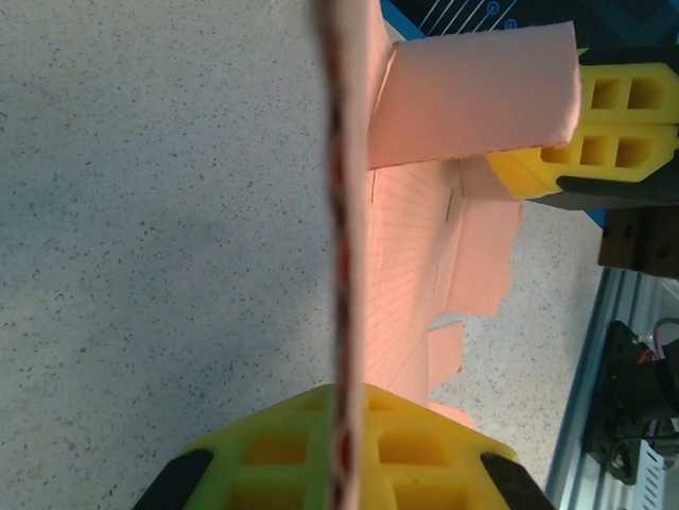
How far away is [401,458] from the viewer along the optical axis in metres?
0.071

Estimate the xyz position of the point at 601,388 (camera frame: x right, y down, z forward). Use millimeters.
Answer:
(313, 160, 489)

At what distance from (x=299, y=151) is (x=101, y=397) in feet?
0.976

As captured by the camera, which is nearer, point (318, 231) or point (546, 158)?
point (546, 158)

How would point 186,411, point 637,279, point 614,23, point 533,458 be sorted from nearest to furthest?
1. point 186,411
2. point 533,458
3. point 614,23
4. point 637,279

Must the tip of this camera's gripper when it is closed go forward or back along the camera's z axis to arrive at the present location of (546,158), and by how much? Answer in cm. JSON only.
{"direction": "forward", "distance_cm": 6.1}

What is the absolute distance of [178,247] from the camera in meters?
0.353

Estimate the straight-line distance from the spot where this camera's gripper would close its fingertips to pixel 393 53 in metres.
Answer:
0.087

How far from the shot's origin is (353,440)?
0.215 ft

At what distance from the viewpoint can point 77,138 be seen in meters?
0.354

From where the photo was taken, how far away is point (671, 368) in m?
0.421

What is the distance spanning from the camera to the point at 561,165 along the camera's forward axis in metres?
0.147

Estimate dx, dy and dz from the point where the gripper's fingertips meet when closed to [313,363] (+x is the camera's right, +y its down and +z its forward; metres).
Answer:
(-0.024, 0.061, 0.267)

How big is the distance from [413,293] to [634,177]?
0.295ft

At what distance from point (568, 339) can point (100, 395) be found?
50.5cm

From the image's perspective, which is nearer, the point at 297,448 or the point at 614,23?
the point at 297,448

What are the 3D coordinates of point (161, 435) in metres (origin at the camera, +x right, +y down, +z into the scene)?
(-0.126, 0.128, 0.292)

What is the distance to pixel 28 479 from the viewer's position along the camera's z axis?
253 mm

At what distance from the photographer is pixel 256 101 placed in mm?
457

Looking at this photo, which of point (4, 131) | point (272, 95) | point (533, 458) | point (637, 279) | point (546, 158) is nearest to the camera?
point (546, 158)

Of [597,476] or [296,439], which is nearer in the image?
[296,439]

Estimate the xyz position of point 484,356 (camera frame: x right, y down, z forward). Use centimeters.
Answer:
(15.6, 11.0, 44.3)

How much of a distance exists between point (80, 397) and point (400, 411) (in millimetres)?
287

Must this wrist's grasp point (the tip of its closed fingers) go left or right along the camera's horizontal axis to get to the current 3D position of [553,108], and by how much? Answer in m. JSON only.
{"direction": "right", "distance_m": 0.045}

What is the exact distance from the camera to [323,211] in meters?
0.432

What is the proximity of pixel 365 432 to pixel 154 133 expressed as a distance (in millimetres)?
393

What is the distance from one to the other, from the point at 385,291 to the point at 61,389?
0.263 meters
